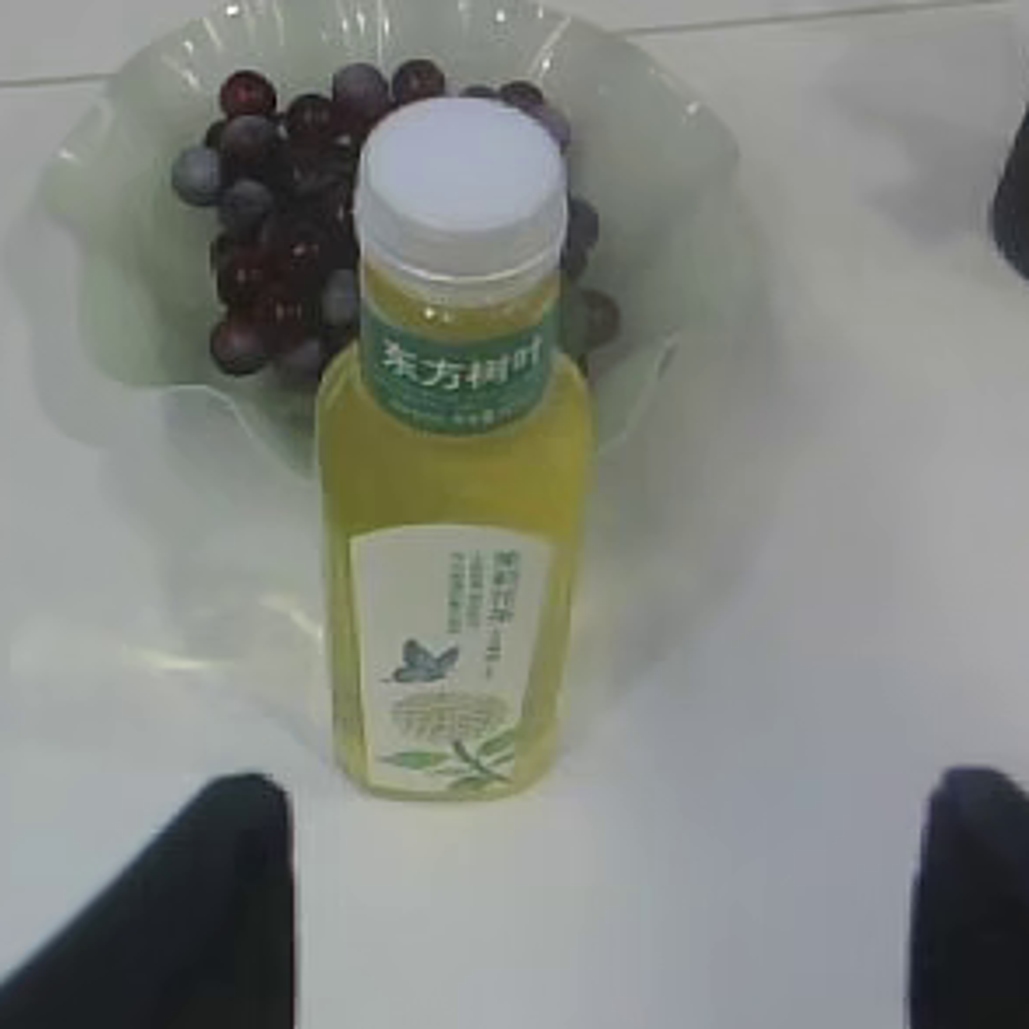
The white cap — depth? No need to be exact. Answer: 0.32 meters
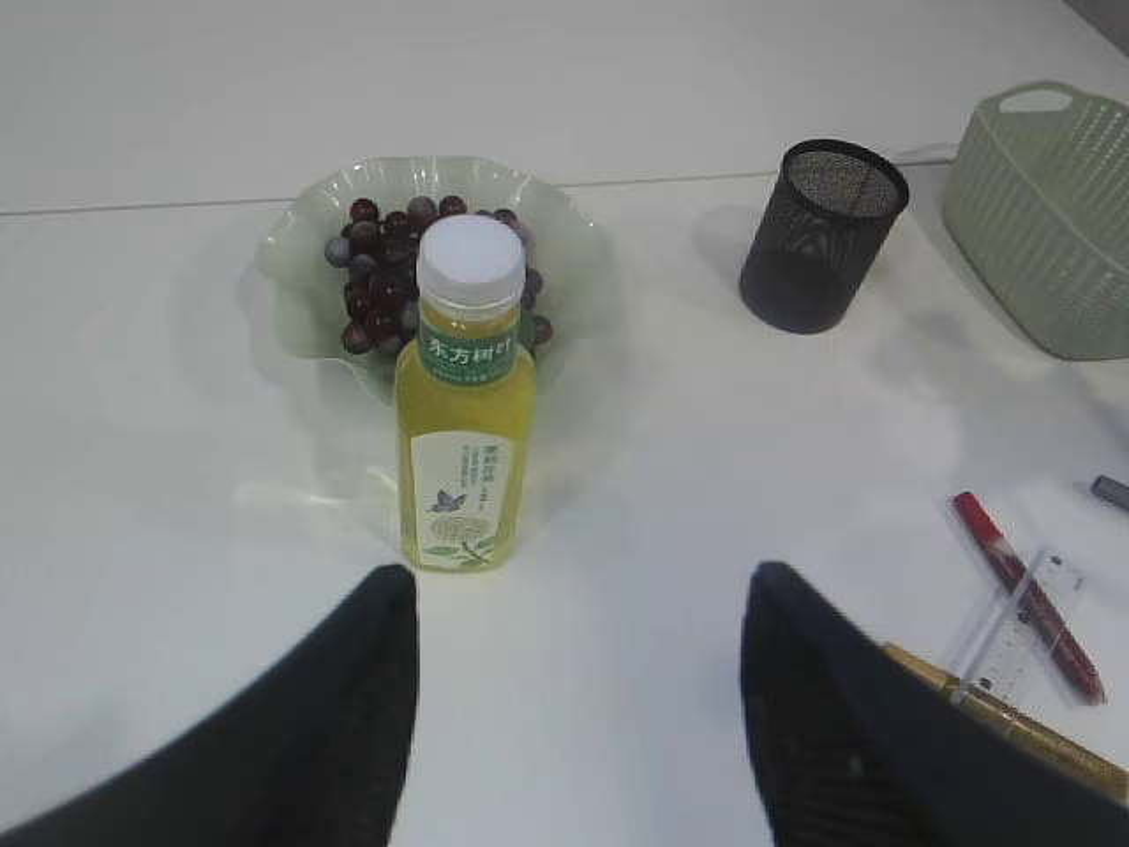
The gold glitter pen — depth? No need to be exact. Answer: 0.44 meters
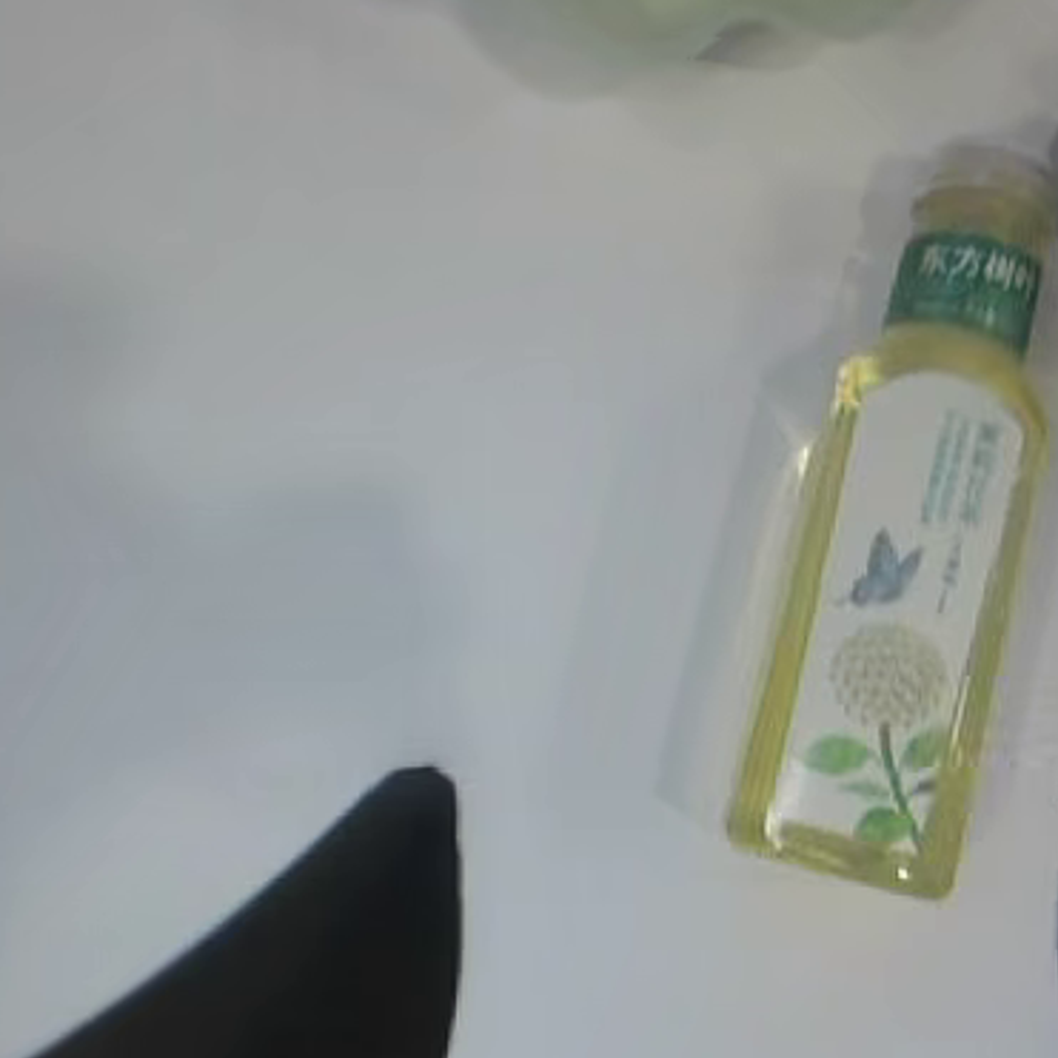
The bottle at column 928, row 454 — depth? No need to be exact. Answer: 0.36 meters
